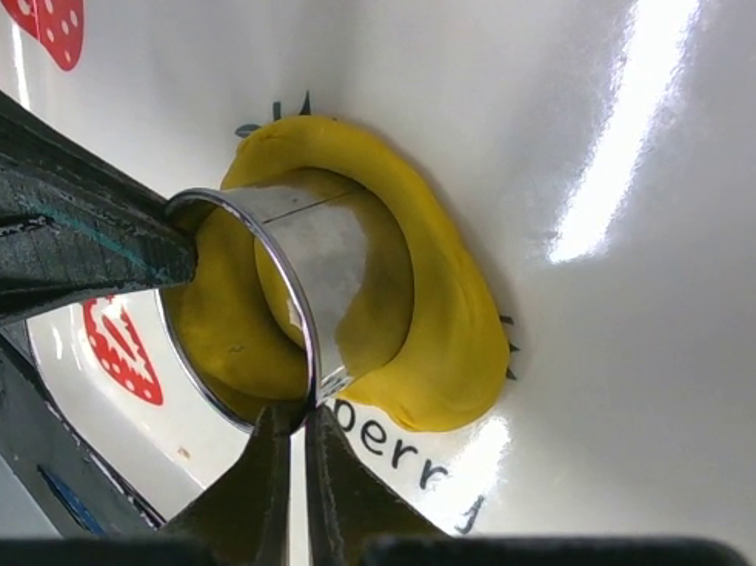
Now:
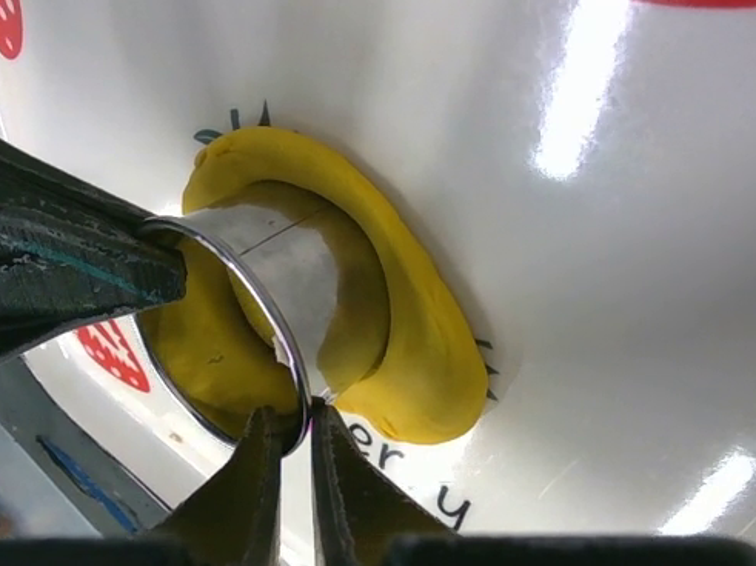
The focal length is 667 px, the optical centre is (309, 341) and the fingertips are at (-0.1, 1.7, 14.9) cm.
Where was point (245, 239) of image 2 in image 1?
[268, 210]
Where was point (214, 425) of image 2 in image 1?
[229, 408]
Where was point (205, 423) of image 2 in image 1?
[220, 406]
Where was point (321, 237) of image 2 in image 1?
[348, 214]
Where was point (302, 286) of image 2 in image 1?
[322, 258]
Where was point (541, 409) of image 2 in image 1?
[558, 394]
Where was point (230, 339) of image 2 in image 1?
[252, 329]
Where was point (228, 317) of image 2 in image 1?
[252, 307]
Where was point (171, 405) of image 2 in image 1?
[182, 412]
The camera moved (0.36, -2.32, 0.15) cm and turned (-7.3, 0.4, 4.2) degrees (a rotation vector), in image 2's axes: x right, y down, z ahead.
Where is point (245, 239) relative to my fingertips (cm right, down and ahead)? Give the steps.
Match in image 1: (268, 210)
Lens distortion: small
Corrected for the turn = (268, 210) rotated by (7.3, -0.4, -4.2) degrees = (249, 123)
Shift in y = 123 - 239 = -116 px
Pixels from centre = 123 - 341 = -218 px
Depth = (focal length · move down - pixels from centre · move ahead) / shift = (667 · (-2.32) - (-218) · 0.15) / (-116) = (-1547.44 - (-32.7)) / (-116) = -1514.74 / (-116) = 13.1 cm
Right of the camera = (x - centre x) · depth / focal length = (245 - 309) · 13.1 / 667 = -1.3 cm
Down from the camera = (y - centre y) · depth / focal length = (239 - 341) · 13.1 / 667 = -2.0 cm
Offset = (right, down, depth) - fingertips = (-1.3, -2.0, 13.1) - (-0.1, 1.7, 14.9) = (-1.2, -3.7, -1.8) cm
If I closed now, would that point be between the fingertips? no
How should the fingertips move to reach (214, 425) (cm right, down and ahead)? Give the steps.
Match in image 1: (229, 408)
Lens distortion: small
Corrected for the turn = (229, 408) rotated by (7.3, -0.4, -4.2) degrees = (227, 329)
Shift in y = 329 - 425 = -96 px
Pixels from centre = 329 - 341 = -12 px
Depth = (focal length · move down - pixels from centre · move ahead) / shift = (667 · (-2.32) - (-12) · 0.15) / (-96) = (-1547.44 - (-1.8)) / (-96) = -1545.64 / (-96) = 16.1 cm
Right of the camera = (x - centre x) · depth / focal length = (214 - 309) · 16.1 / 667 = -2.3 cm
Down from the camera = (y - centre y) · depth / focal length = (425 - 341) · 16.1 / 667 = 2.0 cm
Offset = (right, down, depth) - fingertips = (-2.3, 2.0, 16.1) - (-0.1, 1.7, 14.9) = (-2.2, 0.3, 1.2) cm
If I closed now, would that point be between the fingertips? maybe
